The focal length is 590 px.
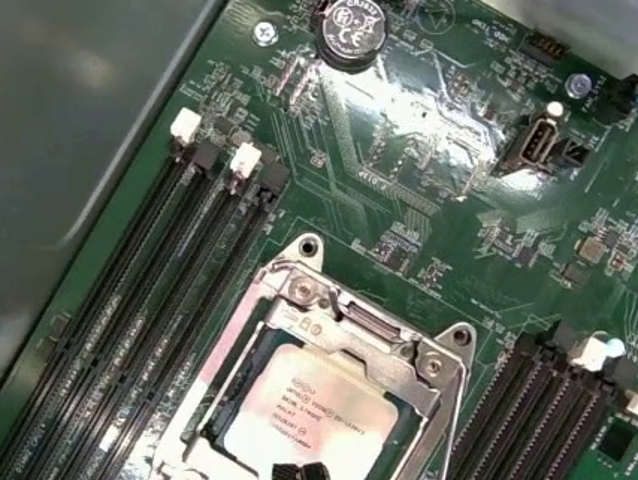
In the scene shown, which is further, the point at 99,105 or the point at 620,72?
the point at 620,72

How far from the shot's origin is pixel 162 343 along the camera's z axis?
0.18 metres

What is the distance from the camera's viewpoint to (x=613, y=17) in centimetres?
21.3

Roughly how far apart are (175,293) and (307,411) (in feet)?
0.18

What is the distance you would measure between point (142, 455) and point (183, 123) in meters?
0.10

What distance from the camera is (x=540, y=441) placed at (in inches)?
7.43

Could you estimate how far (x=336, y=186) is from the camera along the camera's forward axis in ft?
0.62

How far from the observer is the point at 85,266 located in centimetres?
18.5

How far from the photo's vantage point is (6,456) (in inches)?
7.04

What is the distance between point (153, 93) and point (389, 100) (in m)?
0.07

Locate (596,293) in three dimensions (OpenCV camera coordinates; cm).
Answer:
(8.7, 1.7, 19.5)

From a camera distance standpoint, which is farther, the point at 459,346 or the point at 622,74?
the point at 622,74

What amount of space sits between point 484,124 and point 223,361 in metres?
0.11

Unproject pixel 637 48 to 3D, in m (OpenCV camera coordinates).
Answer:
(0.108, -0.065, 0.213)

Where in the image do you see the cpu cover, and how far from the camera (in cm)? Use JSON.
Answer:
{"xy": [378, 335], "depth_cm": 18.4}

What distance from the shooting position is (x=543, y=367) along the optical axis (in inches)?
7.42

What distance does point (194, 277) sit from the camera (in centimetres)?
18.4

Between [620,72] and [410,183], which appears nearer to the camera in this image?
[410,183]
